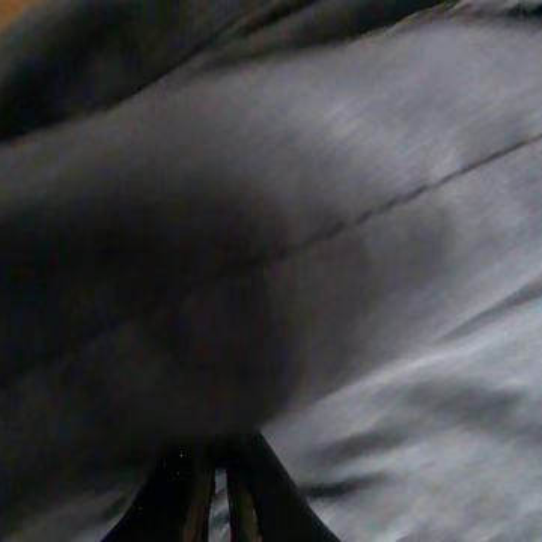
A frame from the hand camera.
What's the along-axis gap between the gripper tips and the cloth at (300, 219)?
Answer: Approx. 0.031 metres
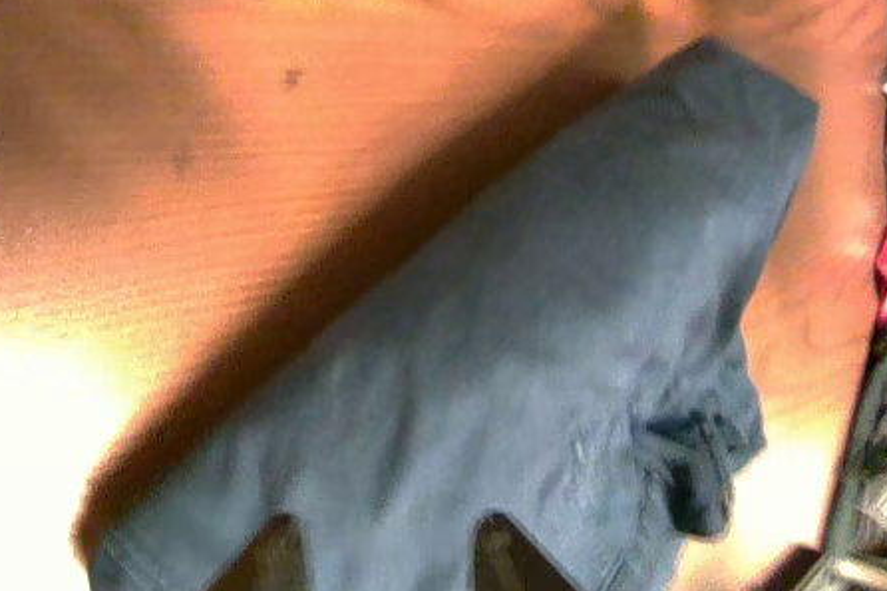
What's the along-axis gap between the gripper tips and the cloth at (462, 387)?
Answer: Approx. 0.080 metres
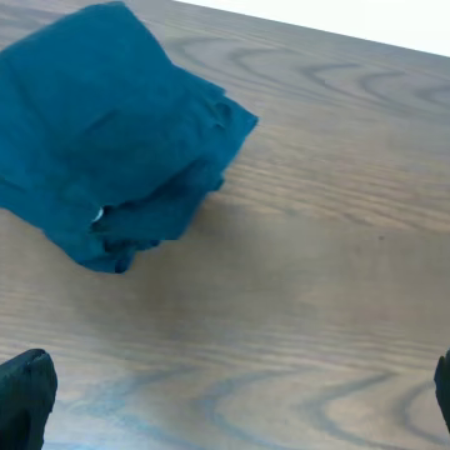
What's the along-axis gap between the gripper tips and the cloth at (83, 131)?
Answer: Approx. 0.335 metres
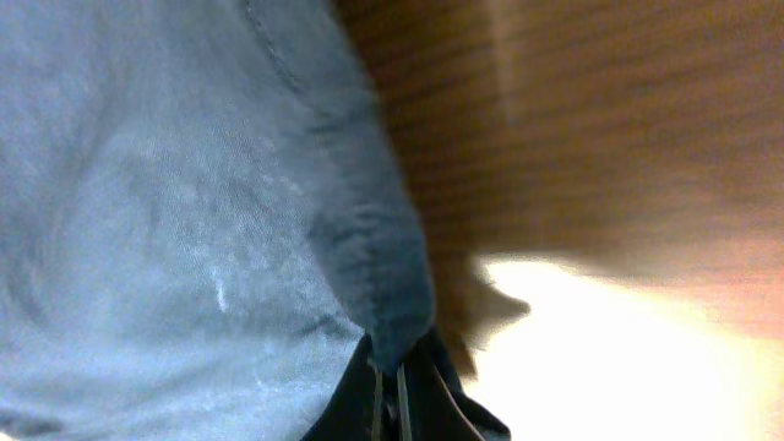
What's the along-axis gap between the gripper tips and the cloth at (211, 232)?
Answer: Approx. 0.040 metres
